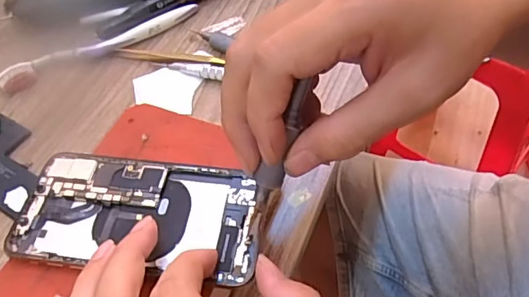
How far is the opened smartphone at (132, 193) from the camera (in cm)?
28.0
